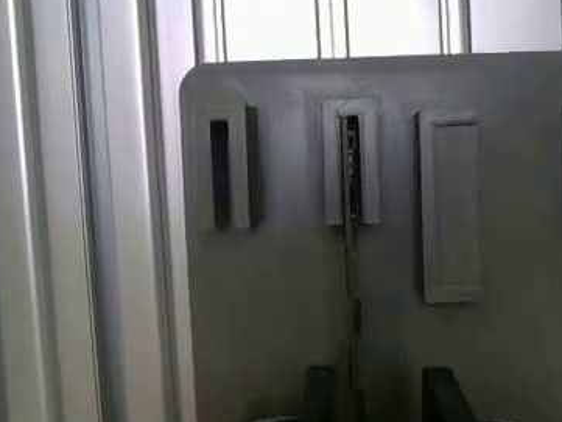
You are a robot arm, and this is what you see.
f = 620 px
**Tell me the distance between the camera and the grey tray located at (256,329). No need to be exact.**
I'd estimate 20 centimetres.

**How far away does the spot at (497,196) sit from the point where this was shot? No need to be exact.**
About 19 centimetres from the camera.

**Estimate the camera's range to the spot at (252,61). No need to be exact.**
The spot at (252,61) sits about 19 centimetres away.

**camera to the spot at (389,405) distance pls
No need to be exact.**
I'd say 20 centimetres.

**How far off is the spot at (494,316) from whoever took this picture? No need to be exact.**
The depth is 19 centimetres.

**quick q: the spot at (256,310) under 10 centimetres from the cam?**
Nope

